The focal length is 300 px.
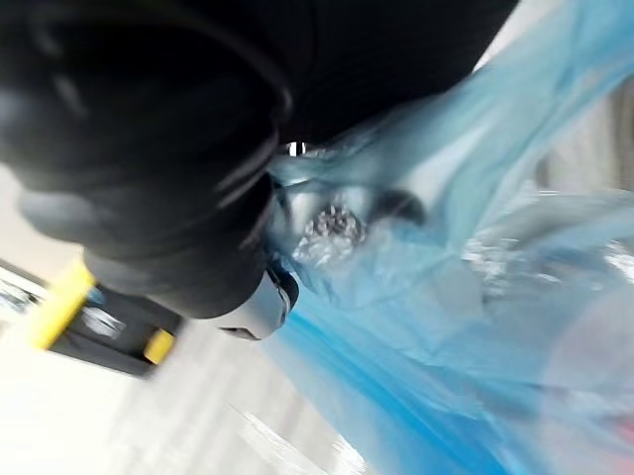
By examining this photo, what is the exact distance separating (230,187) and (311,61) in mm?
22

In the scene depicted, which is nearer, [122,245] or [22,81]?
[22,81]

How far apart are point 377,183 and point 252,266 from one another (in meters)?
0.05

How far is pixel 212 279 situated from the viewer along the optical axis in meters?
0.07

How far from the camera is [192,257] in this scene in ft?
0.20

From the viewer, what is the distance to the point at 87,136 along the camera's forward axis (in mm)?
38

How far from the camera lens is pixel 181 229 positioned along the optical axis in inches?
2.02

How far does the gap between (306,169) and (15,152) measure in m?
0.07

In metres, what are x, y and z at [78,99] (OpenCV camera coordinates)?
(-0.028, -0.018, 0.036)

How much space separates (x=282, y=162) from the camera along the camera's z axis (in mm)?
87

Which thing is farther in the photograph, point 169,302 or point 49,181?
point 169,302

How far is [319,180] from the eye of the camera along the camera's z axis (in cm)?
9.5

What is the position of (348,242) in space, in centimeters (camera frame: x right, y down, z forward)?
(1.2, -0.2, 9.4)

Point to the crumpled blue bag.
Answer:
(445, 296)

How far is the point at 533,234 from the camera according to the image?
21.2cm

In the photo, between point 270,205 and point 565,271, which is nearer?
point 270,205

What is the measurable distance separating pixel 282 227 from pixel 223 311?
32 mm

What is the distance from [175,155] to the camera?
4.0cm
